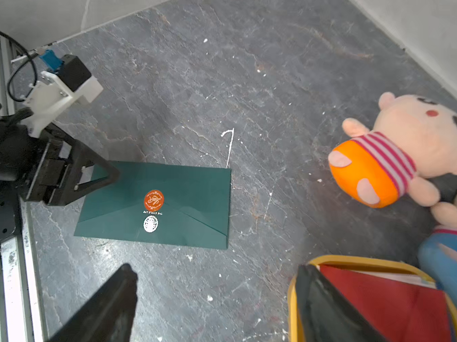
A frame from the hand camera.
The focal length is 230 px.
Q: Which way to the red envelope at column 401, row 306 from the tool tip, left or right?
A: Right
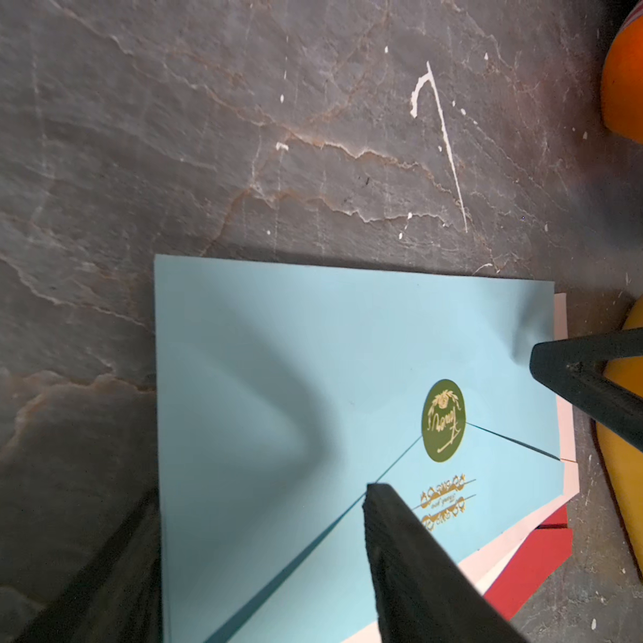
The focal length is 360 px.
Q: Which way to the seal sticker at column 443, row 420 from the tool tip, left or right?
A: Right
